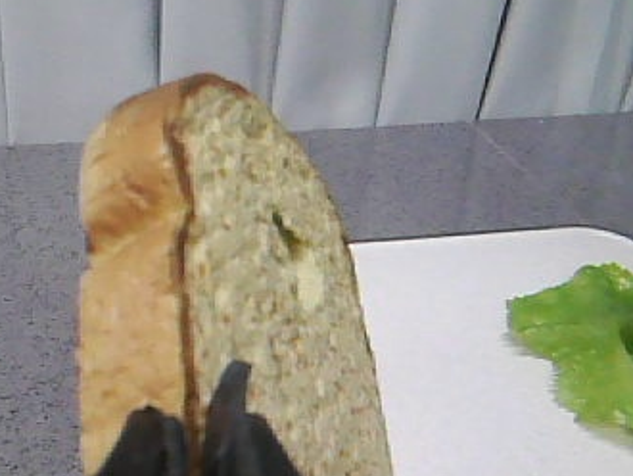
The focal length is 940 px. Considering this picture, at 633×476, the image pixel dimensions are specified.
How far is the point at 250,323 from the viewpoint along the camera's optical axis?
0.463 feet

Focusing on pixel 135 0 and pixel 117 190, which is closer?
pixel 117 190

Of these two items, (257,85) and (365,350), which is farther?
(257,85)

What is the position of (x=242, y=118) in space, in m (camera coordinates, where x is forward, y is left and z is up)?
(0.164, 0.013, 0.021)

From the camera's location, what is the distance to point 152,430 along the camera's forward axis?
0.352 feet

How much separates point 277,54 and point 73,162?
178 millimetres

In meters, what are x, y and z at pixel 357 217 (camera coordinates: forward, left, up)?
(0.658, -0.028, 0.014)

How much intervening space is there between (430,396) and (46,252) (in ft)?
0.827

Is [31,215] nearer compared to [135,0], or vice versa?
[31,215]

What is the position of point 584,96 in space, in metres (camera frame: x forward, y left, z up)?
(0.857, -0.229, 0.122)

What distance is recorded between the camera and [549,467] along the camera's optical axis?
45.6cm

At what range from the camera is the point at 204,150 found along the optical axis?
0.145 m

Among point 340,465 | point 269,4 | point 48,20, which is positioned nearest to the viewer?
point 340,465

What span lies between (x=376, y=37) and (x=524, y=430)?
390 mm

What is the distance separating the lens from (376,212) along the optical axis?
66.9 cm

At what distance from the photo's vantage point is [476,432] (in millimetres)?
469

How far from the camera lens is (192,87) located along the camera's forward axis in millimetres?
149

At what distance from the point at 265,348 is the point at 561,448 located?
35.7cm

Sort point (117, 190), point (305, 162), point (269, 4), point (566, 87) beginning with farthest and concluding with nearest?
point (566, 87), point (269, 4), point (305, 162), point (117, 190)

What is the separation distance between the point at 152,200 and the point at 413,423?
35.8cm

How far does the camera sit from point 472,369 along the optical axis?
0.513 meters

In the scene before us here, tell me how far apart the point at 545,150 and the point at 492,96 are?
69 mm

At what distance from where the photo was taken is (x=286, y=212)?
0.561ft
